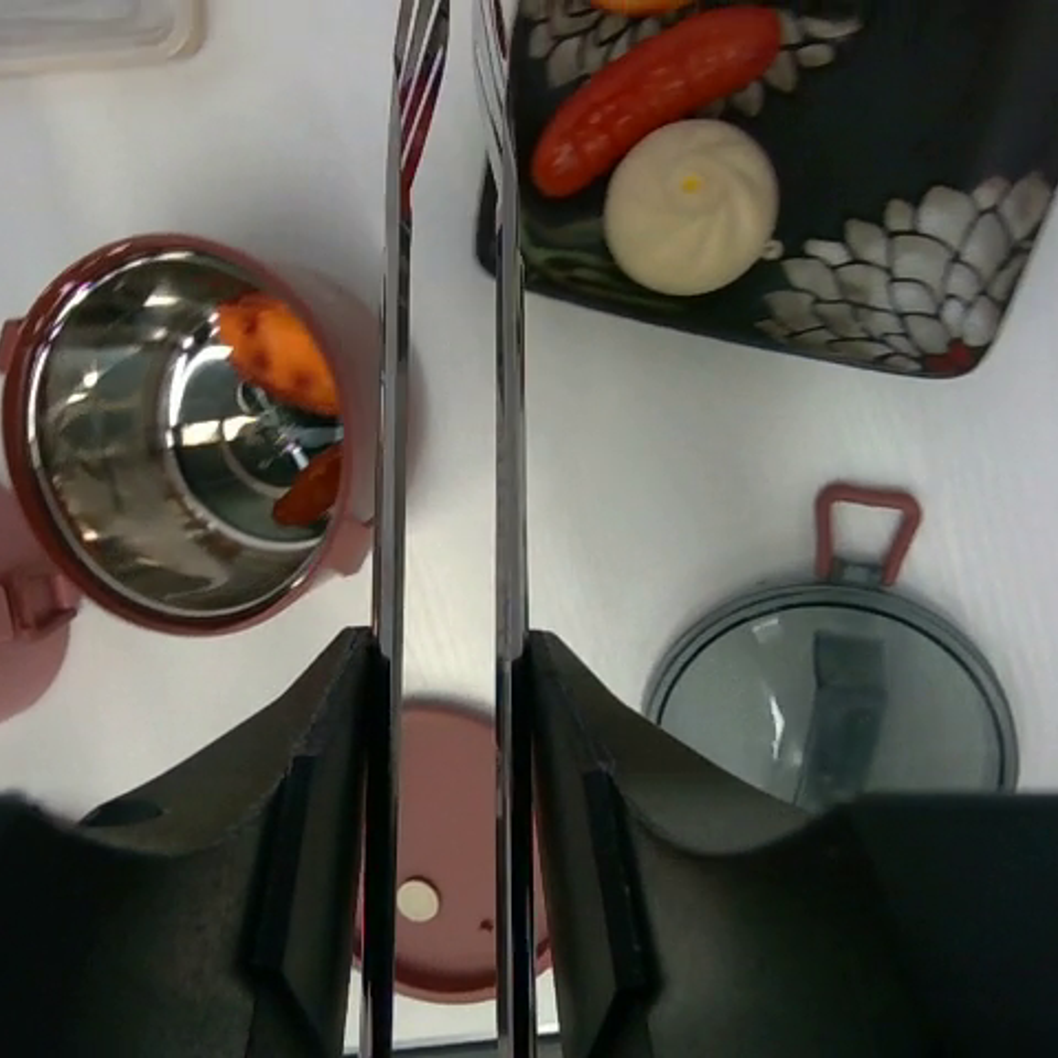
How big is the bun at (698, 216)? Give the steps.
True span ≈ 5.8 cm
Edge pixels: (632, 150), (750, 268)
Span in pixels = sqrt((750 - 632)^2 + (268 - 150)^2) = 167 px
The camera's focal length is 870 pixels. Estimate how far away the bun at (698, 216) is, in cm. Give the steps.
Depth = focal length * true span / span in pixels = 870 * 5.8 / 167 = 30.2 cm
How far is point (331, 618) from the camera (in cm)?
40.9
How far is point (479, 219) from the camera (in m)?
0.33
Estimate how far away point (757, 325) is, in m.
0.31
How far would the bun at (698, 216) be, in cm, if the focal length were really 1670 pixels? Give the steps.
Depth = focal length * true span / span in pixels = 1670 * 5.8 / 167 = 58.0 cm
